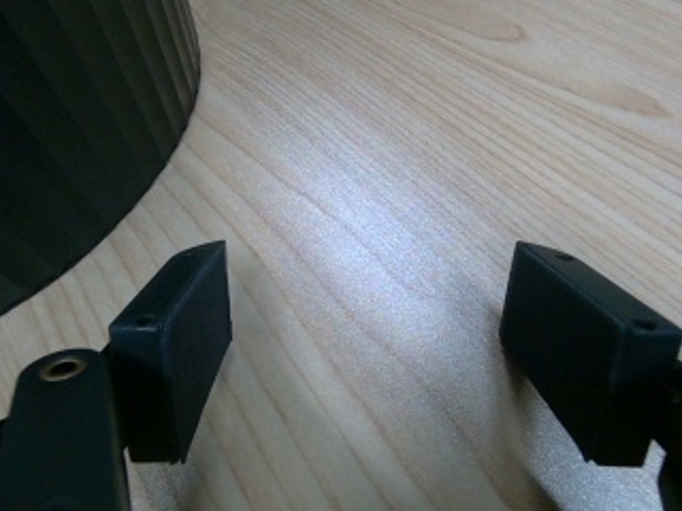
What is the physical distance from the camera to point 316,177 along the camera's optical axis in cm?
13.3

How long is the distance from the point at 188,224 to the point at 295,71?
0.067 metres

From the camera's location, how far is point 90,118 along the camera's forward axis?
0.105 meters

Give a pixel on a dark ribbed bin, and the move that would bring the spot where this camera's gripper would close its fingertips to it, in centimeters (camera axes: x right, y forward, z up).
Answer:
(1,150), offset (-7.2, -2.3, 2.8)

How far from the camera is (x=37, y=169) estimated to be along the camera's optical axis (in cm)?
9.9

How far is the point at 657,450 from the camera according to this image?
0.082 m

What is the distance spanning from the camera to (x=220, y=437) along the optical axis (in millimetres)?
98

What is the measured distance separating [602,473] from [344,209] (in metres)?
0.082

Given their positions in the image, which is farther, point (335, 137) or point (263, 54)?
point (263, 54)

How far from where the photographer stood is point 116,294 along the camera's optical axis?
4.60 inches

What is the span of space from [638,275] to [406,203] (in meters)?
0.058

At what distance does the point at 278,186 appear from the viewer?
132mm

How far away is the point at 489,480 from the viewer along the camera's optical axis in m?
0.093

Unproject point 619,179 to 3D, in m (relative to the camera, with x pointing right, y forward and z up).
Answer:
(0.075, 0.128, 0.020)

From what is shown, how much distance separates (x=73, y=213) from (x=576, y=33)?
16.7 centimetres

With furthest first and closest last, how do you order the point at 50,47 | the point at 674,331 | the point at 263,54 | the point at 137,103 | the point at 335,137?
the point at 263,54 → the point at 335,137 → the point at 137,103 → the point at 50,47 → the point at 674,331

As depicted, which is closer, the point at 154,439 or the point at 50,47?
the point at 154,439

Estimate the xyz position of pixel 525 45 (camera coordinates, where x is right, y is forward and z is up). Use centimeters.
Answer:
(6.2, 15.7, 7.0)
